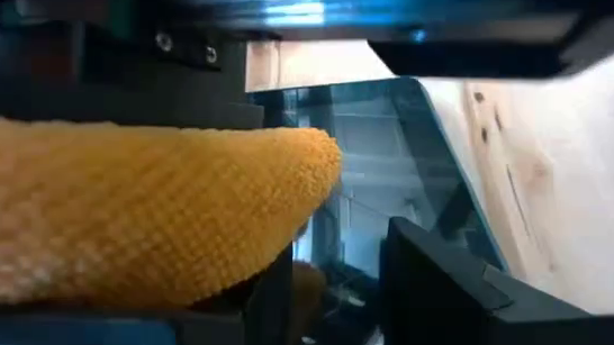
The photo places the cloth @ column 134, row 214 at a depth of 51 mm.
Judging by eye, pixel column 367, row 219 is 120 mm from the camera.
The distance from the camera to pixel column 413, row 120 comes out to 144 mm.
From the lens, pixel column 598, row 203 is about 130 mm away.
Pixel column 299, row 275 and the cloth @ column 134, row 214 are 68 mm apart.
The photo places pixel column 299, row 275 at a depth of 110 mm.
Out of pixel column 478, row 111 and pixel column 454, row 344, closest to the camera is pixel column 454, row 344.
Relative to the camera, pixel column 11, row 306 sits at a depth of 46 mm.
